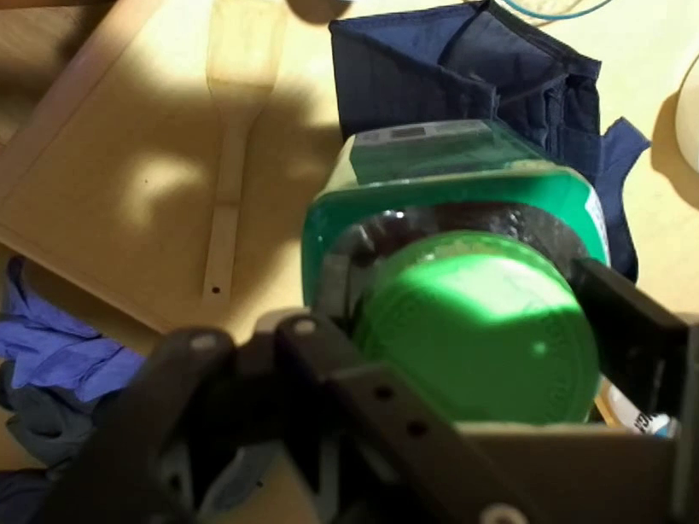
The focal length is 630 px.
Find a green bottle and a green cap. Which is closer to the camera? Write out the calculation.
Green bottle: pixel (451, 222), depth ≈ 16.2 cm
Green cap: pixel (473, 322), depth ≈ 13.6 cm
Comparison: 13.6 < 16.2
Closer to the camera: green cap
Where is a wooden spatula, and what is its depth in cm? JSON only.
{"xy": [246, 19], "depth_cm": 51.9}
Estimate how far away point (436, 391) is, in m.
0.138
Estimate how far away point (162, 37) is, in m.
0.520
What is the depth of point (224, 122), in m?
0.560
